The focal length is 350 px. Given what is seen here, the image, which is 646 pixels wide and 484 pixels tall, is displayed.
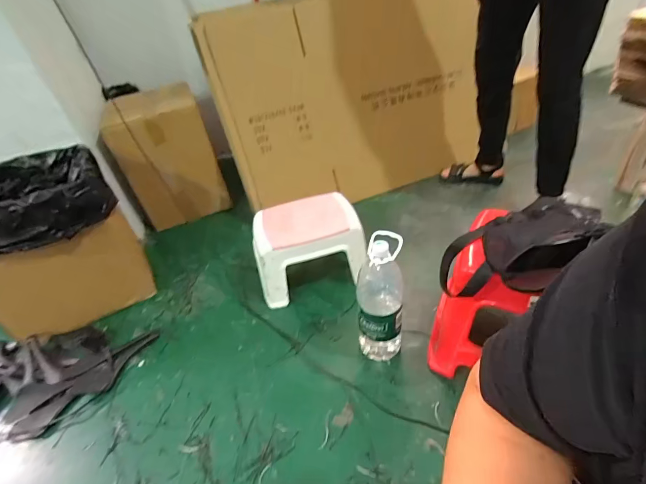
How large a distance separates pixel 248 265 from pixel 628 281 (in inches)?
42.99

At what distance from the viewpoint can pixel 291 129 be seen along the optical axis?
1.229 metres

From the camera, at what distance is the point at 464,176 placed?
4.391 feet

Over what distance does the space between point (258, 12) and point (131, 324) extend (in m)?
1.025

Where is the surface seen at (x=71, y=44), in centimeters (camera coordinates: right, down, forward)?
(-69.3, -54.4, 97.3)

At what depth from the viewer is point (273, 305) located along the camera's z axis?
1.005 meters

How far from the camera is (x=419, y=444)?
2.297 ft

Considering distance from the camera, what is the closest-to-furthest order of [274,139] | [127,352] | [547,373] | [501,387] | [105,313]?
[547,373] < [501,387] < [127,352] < [105,313] < [274,139]

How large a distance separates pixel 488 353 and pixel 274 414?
59.1cm

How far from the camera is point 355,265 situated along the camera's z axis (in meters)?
1.004

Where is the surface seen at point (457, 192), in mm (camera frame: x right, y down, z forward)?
(504, -186, 1324)

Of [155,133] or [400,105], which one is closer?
[155,133]

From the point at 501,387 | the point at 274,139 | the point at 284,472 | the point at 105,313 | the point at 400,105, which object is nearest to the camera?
the point at 501,387

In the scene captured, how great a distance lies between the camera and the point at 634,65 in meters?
0.861

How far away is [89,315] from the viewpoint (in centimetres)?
103.0

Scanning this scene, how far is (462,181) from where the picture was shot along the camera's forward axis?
1.338 m

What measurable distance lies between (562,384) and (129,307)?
1.132 metres

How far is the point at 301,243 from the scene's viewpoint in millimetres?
926

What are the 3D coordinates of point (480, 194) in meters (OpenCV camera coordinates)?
(0.583, -0.177, 1.309)

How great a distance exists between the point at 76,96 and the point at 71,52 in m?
0.124

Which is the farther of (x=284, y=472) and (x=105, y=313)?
(x=105, y=313)

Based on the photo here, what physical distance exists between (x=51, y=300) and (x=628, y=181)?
5.937 feet
